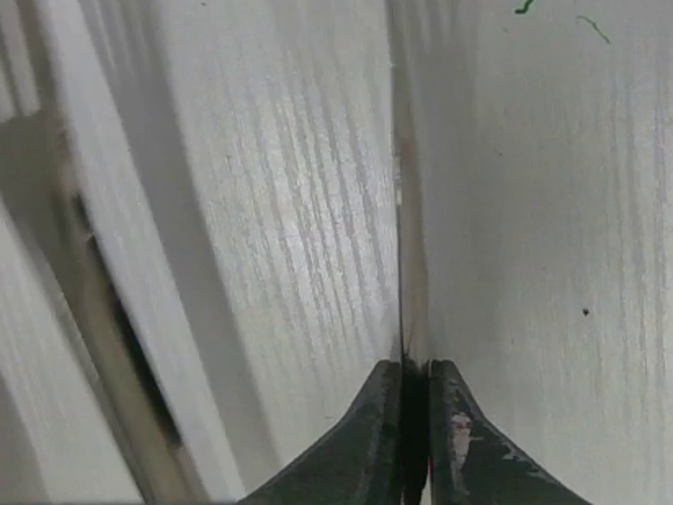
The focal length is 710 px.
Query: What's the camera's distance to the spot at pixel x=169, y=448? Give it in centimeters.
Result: 16.8 centimetres
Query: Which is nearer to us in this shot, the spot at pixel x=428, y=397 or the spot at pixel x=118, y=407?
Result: the spot at pixel x=428, y=397
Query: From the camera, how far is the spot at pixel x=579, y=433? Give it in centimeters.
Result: 14.6 centimetres
